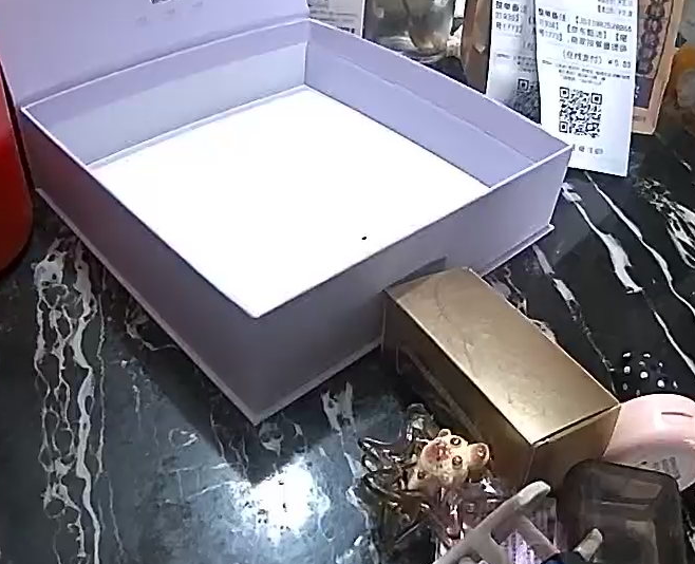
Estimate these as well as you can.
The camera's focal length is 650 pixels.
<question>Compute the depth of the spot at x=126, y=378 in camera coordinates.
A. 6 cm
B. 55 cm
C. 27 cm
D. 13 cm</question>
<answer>C</answer>
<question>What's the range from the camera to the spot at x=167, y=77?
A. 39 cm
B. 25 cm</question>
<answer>A</answer>
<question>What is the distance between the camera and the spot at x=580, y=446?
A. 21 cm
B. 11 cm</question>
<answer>A</answer>
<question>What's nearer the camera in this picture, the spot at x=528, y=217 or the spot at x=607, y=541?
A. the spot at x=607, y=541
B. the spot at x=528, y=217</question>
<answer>A</answer>
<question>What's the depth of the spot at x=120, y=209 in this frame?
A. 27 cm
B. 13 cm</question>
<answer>A</answer>
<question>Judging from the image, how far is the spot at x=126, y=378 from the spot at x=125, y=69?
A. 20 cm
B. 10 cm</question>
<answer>A</answer>
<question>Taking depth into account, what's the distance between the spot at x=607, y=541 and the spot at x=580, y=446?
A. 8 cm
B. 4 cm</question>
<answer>B</answer>
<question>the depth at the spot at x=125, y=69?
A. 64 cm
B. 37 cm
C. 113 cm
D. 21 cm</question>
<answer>B</answer>
